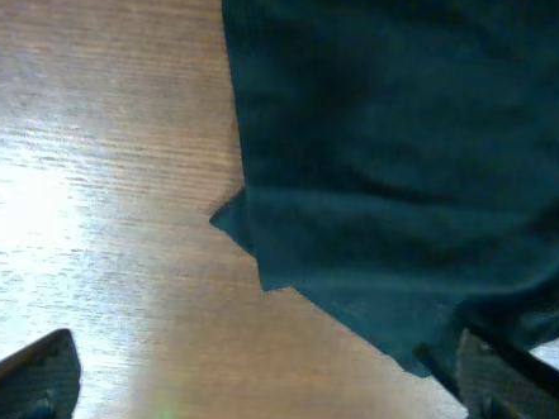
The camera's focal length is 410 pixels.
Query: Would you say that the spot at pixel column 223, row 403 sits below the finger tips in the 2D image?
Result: Yes.
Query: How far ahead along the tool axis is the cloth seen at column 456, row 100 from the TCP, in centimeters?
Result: 4.5cm from the fingertips.
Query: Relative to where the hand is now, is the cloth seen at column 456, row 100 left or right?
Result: My answer: right.
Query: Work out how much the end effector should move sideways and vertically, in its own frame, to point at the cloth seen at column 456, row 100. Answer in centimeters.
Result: Shift 5.3cm right and 4.8cm up.
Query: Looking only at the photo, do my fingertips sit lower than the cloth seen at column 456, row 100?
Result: Yes.
